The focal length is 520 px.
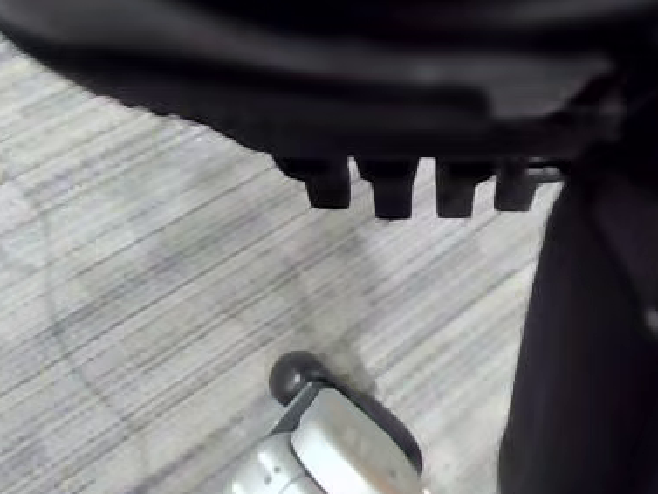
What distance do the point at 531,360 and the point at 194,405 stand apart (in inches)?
23.72

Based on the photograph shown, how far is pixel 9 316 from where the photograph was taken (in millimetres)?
623

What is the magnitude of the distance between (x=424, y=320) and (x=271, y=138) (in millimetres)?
590

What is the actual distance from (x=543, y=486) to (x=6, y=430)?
0.673 meters

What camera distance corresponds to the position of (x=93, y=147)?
641 millimetres

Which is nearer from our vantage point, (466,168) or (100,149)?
(466,168)

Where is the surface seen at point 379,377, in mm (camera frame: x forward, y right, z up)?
(636, 63, -160)

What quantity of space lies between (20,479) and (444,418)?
18.05 inches

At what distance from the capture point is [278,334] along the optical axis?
63.1 cm

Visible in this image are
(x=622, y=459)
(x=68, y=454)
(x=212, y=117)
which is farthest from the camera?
(x=68, y=454)

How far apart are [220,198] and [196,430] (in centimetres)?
26.3

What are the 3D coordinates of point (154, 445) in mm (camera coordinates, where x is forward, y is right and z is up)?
(620, -185, -217)

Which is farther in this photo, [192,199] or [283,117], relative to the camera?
[192,199]

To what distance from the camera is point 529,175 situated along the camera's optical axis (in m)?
0.111

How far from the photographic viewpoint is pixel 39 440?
24.17 inches

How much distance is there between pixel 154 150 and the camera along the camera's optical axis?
64.2 centimetres

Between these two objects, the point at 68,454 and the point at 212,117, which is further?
the point at 68,454

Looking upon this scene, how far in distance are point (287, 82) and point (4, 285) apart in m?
0.657

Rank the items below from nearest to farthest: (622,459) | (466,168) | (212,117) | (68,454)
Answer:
1. (622,459)
2. (212,117)
3. (466,168)
4. (68,454)

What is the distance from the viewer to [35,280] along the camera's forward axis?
0.627 metres

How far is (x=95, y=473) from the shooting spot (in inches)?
24.20

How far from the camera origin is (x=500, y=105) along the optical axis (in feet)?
0.196

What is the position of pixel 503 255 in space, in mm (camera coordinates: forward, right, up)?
(655, 229, -12)
